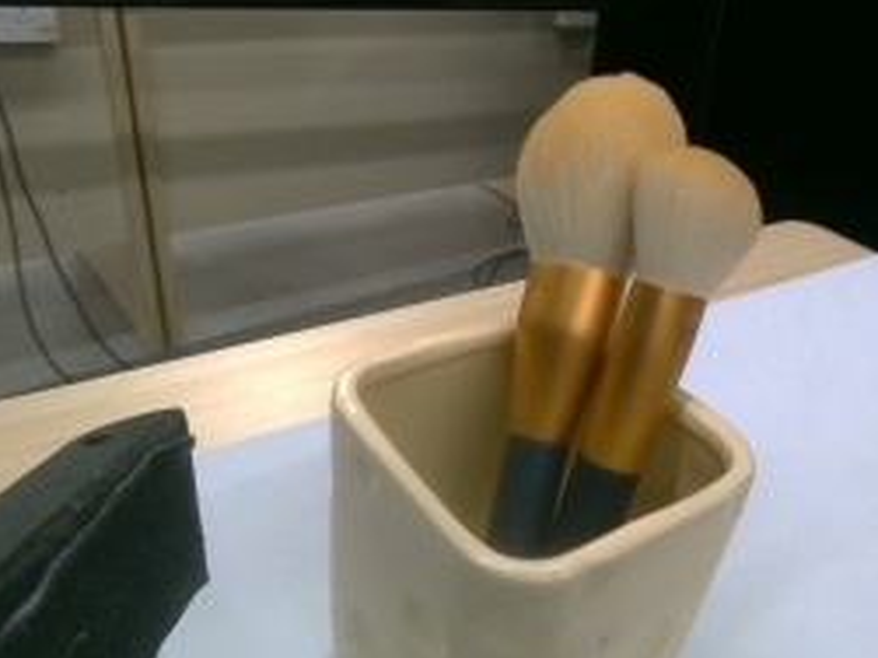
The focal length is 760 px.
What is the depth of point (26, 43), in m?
1.079
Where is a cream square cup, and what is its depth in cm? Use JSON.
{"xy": [505, 652], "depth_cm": 15.2}
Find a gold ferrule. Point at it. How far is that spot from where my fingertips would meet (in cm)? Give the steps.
Where the fingertips would meet: pixel (548, 435), depth ≈ 11.4 cm
Gold ferrule: pixel (571, 295), depth ≈ 19.1 cm
Ahead = object depth - fingertip depth = 19.1 - 11.4 = 7.7 cm
Right of the fingertips ≈ 1.2 cm
Down from the fingertips ≈ -3.0 cm
Straight-line distance = √(ahead² + right² + down²) = √(7.7² + 1.2² + (-3.0)²) = 8.4 cm
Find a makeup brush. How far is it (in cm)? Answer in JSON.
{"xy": [613, 120], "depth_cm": 18.3}
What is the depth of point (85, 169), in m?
1.219
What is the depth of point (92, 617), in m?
0.070
